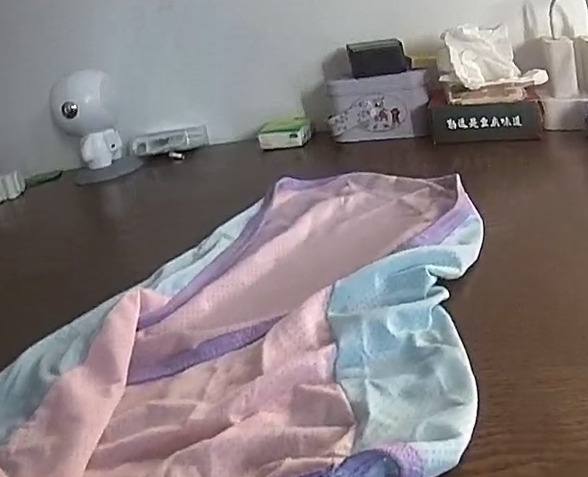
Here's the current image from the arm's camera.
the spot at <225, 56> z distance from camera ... 772 millimetres
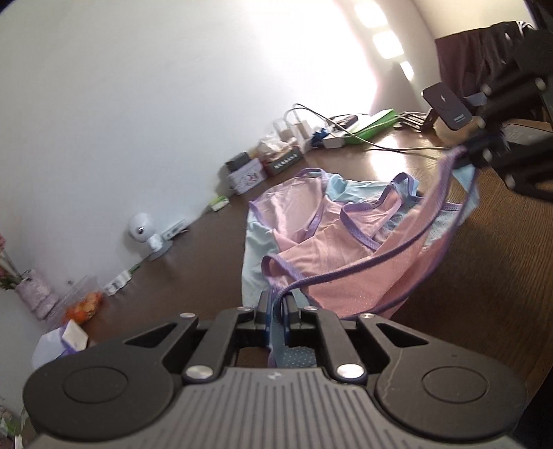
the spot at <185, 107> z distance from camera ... 677 millimetres
